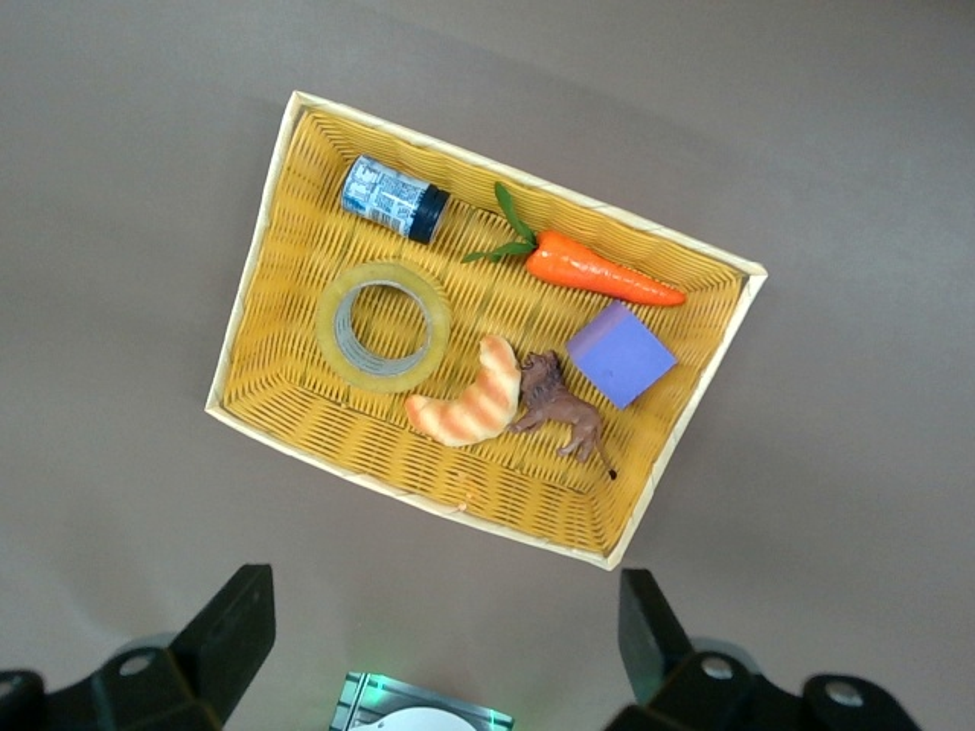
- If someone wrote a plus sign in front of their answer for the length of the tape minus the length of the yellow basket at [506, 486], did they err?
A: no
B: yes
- B
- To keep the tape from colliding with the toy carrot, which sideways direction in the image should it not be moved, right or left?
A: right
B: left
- A
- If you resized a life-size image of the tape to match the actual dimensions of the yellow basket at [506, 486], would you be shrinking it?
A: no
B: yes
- A
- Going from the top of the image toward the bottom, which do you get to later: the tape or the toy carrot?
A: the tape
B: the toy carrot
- A
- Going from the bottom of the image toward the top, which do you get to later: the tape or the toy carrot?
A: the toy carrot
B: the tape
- A
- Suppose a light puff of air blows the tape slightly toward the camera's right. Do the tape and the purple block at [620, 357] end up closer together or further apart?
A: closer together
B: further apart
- A
